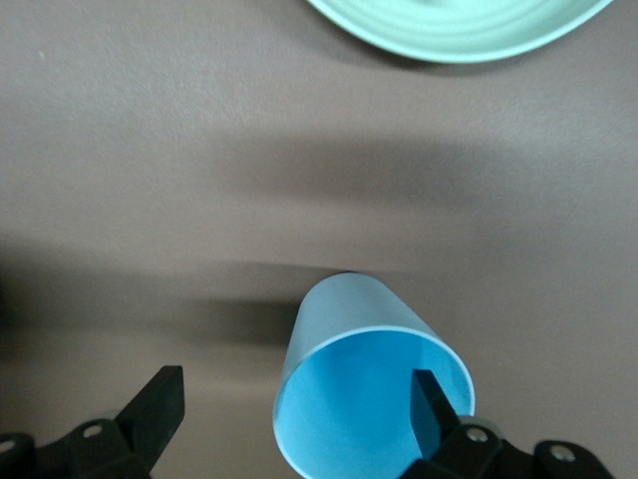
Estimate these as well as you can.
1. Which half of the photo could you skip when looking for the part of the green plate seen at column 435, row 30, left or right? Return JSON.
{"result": "left"}
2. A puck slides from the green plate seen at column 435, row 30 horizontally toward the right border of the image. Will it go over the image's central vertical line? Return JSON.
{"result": "no"}
